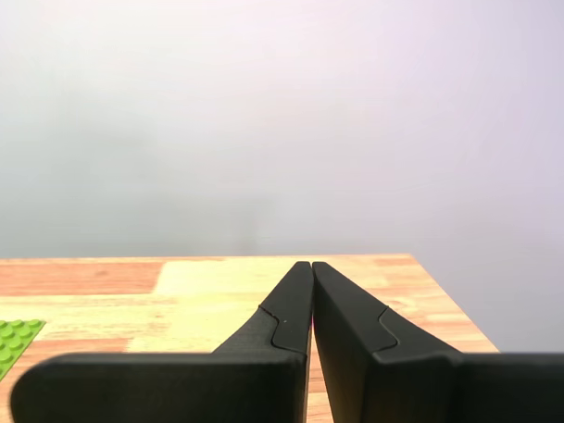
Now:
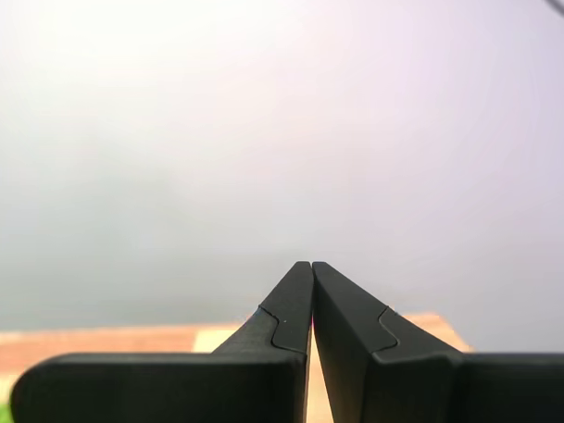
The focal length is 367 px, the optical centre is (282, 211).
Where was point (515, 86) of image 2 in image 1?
[503, 37]
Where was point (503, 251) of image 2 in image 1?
[473, 207]
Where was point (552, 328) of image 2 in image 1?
[510, 282]
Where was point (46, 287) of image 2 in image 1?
[3, 224]
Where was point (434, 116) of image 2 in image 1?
[420, 63]
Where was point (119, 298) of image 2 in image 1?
[83, 238]
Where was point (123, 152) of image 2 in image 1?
[87, 80]
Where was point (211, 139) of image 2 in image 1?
[185, 72]
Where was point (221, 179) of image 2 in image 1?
[195, 116]
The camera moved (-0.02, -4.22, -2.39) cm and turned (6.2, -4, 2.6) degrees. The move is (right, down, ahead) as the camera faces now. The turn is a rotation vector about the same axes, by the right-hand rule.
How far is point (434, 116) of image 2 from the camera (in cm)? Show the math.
Match in image 1: (420, 63)
Lens distortion: small
With the camera's turn undone = (420, 63) rotated by (-6.2, 4, -2.6) degrees = (438, 97)
Shift in y = 97 - 116 = -19 px
Pixels from centre = 97 - 211 = -114 px
Depth = (focal length · move down - pixels from centre · move ahead) / shift = (367 · (-4.22) - (-114) · (-2.39)) / (-19) = (-1548.74 - 272.46) / (-19) = -1821.2 / (-19) = 95.9 cm
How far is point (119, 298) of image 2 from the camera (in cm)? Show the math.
Match in image 1: (83, 238)
Lens distortion: small
With the camera's turn undone = (83, 238) rotated by (-6.2, 4, -2.6) degrees = (115, 285)
Shift in y = 285 - 298 = -13 px
Pixels from centre = 285 - 211 = 74 px
Depth = (focal length · move down - pixels from centre · move ahead) / shift = (367 · (-4.22) - 74 · (-2.39)) / (-13) = (-1548.74 - (-176.86)) / (-13) = -1371.88 / (-13) = 105.5 cm
